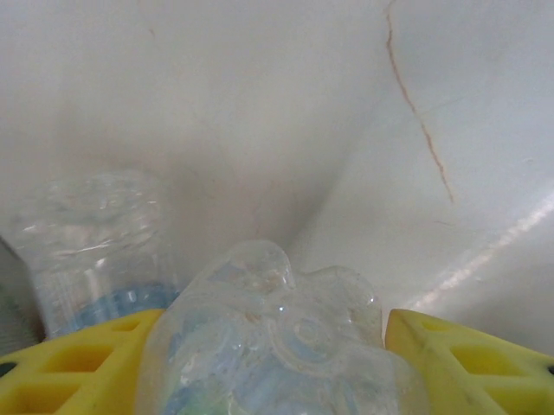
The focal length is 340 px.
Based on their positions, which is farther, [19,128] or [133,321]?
[19,128]

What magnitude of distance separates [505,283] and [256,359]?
0.115 meters

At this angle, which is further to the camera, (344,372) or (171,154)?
(171,154)

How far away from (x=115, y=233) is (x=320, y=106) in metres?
0.136

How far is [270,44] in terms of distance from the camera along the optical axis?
0.416ft

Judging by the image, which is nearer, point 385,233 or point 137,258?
point 385,233

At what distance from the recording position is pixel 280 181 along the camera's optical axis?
148mm

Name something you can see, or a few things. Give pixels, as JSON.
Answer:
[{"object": "blue label", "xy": [126, 303]}]

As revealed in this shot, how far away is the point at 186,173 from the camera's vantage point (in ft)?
0.530

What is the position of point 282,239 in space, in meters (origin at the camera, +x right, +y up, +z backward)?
(0.003, -0.015, -0.159)

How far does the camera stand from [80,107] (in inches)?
6.55

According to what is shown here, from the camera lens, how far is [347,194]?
14.0 centimetres

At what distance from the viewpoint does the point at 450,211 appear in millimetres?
130

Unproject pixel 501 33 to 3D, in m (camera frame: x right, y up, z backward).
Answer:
(0.070, 0.054, -0.104)

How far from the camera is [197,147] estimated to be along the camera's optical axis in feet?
0.506

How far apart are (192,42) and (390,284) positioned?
13.2 cm

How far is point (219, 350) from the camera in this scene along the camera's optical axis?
7.1 centimetres

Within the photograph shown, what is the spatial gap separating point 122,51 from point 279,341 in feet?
0.457
